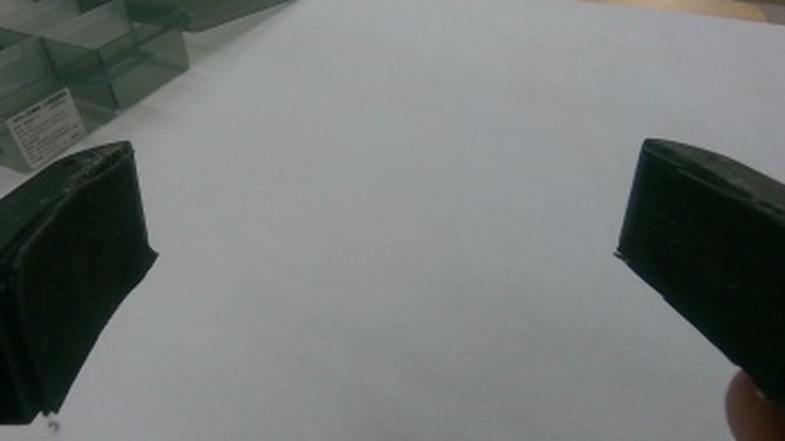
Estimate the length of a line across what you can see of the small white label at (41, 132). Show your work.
True span: about 3.2 cm
Opposite edges: (19, 144), (78, 113)
Span in the image = sqrt((78 - 19)^2 + (144 - 113)^2) = 67 px
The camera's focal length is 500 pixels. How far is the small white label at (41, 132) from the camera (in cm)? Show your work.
Distance = focal length * true span / span in the image = 500 * 3.2 / 67 = 23.9 cm
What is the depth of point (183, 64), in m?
0.324
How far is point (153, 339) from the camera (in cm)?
17.2
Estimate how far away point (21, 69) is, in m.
0.275
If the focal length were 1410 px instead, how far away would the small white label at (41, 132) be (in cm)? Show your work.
Distance = focal length * true span / span in the image = 1410 * 3.2 / 67 = 67.3 cm
